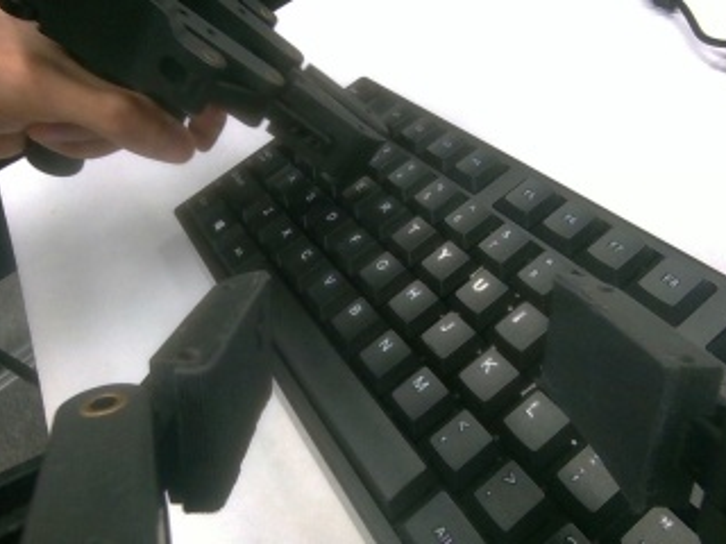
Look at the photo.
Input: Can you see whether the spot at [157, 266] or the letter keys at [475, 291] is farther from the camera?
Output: spot at [157, 266]
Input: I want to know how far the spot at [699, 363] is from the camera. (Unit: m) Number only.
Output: 0.066
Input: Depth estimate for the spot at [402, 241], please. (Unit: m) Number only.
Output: 0.189
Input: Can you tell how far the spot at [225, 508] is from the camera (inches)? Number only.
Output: 6.6
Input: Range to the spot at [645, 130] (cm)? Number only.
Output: 21.7
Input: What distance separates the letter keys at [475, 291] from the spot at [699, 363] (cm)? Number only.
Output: 10.0
